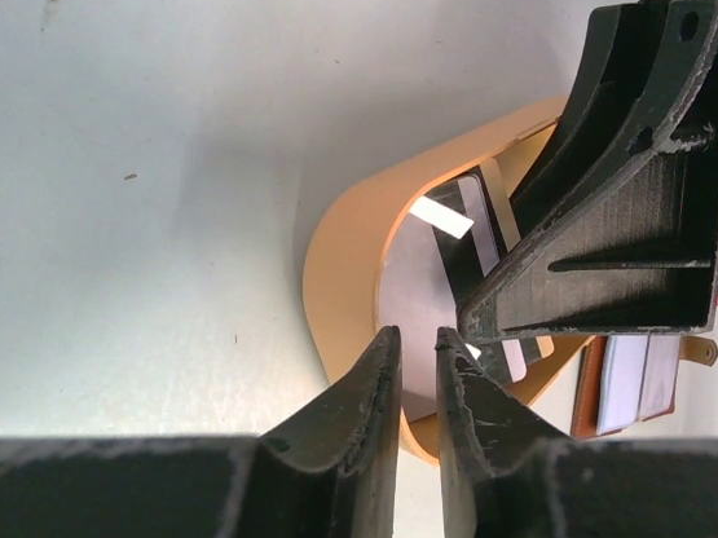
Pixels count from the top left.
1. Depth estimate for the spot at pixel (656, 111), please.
The camera is 14.6 cm from the spot at pixel (656, 111).
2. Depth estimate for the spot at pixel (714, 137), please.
The camera is 14.6 cm from the spot at pixel (714, 137).
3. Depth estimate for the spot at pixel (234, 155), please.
The camera is 17.1 cm from the spot at pixel (234, 155).
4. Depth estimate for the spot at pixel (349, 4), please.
The camera is 19.2 cm from the spot at pixel (349, 4).
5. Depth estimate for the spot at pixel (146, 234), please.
The camera is 15.8 cm from the spot at pixel (146, 234).
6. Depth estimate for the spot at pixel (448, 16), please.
The camera is 22.4 cm from the spot at pixel (448, 16).
